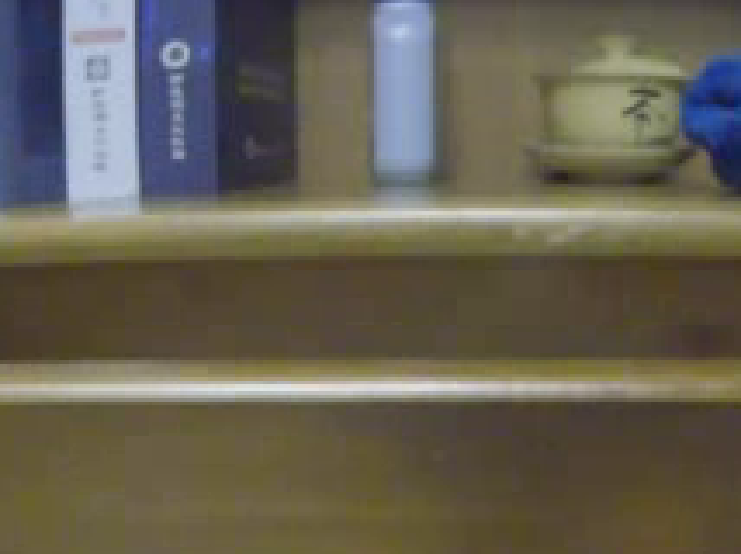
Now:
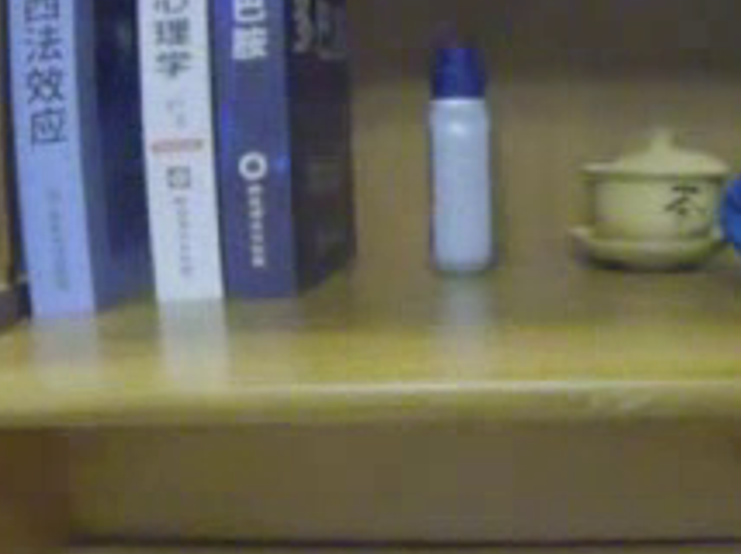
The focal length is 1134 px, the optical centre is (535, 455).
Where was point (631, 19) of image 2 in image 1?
out of view
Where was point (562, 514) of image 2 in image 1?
hidden
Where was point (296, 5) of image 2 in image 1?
out of view
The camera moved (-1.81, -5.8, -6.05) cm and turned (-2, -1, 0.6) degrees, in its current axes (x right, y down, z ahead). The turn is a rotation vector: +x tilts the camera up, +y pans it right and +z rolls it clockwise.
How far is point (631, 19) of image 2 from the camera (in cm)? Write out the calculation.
Match in image 1: out of view, so can't triangulate
Depth by eye ≈ 63.5 cm
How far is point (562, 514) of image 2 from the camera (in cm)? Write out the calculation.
Match in image 1: hidden, so can't triangulate
Depth by eye ≈ 50.5 cm
